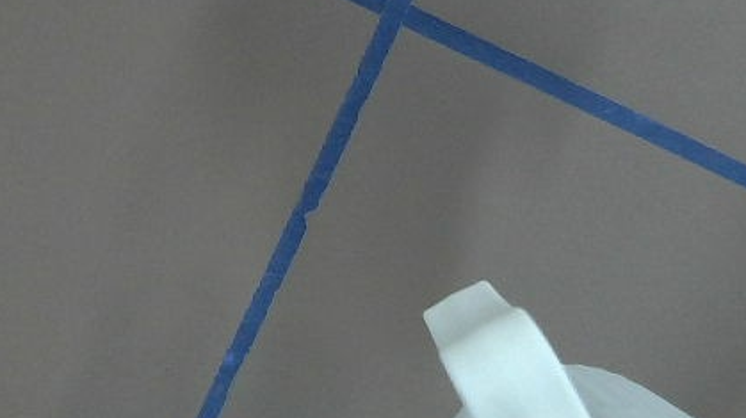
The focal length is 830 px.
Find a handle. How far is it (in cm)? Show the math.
Position in the image: (518, 393)
Edges: (466, 409), (556, 359)
Size in the image = sqrt((556 - 466)**2 + (409 - 359)**2) = 103 px
Physical size ~ 1.9 cm
Distance = focal length * physical size / size in the image = 830 * 1.9 / 103 = 15.3 cm
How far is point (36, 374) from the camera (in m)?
0.402
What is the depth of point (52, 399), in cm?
40.5
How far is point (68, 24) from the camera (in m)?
0.364
